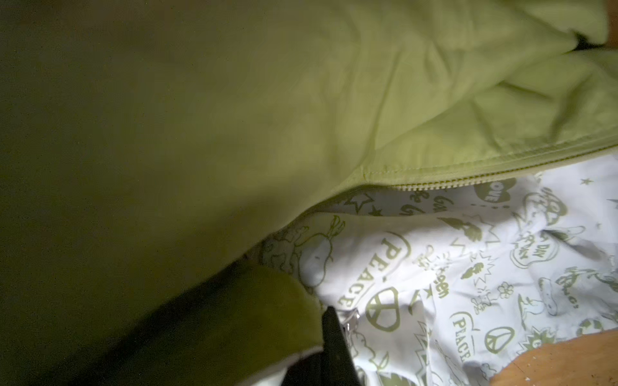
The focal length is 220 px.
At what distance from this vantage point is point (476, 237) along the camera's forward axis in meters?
0.12

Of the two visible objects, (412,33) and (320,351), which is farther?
(412,33)

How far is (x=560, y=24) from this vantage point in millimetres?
115

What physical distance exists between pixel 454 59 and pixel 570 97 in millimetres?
84

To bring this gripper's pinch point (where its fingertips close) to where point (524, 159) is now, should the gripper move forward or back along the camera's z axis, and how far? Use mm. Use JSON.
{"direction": "forward", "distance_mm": 21}

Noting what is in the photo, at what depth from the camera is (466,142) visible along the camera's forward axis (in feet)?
0.38

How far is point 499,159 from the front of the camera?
11.5cm

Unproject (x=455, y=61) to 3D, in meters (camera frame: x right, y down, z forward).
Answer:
(0.062, -0.057, 0.098)

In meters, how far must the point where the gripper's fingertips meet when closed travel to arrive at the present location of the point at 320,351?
0.03

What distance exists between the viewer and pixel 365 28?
0.281 feet

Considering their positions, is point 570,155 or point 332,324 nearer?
point 332,324

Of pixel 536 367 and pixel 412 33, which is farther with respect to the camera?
pixel 536 367

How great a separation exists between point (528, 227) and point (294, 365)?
155 millimetres

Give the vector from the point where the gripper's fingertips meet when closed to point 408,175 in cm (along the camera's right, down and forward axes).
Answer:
(4.9, -6.2, 2.3)

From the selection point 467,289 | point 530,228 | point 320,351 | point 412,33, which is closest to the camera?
point 320,351

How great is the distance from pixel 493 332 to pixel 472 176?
18.5 cm

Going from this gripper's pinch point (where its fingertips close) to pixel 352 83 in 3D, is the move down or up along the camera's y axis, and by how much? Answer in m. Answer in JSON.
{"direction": "up", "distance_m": 0.095}

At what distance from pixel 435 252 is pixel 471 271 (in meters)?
0.11

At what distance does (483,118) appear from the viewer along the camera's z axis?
0.387 ft

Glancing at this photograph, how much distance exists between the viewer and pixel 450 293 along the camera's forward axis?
195mm

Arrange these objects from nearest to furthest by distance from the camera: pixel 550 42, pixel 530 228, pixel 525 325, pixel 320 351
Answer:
pixel 320 351 < pixel 550 42 < pixel 530 228 < pixel 525 325

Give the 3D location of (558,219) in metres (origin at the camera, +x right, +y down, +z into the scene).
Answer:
(0.152, 0.013, 0.137)

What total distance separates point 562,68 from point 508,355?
0.813 ft

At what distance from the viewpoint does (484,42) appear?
0.328ft

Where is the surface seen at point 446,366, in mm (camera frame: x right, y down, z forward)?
(112, 140, 190)

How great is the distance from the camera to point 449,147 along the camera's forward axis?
4.51 inches

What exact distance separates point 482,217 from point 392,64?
9.6 centimetres
